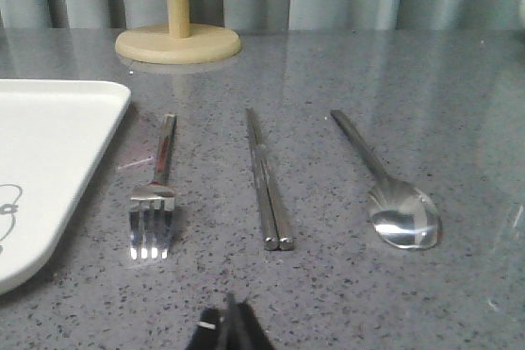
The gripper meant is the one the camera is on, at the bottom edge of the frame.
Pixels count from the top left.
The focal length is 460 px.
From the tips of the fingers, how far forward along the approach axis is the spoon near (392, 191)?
About 15.8 centimeters along the axis.
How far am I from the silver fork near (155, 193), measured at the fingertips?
About 12.8 centimeters.
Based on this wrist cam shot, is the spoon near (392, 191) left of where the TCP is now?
no
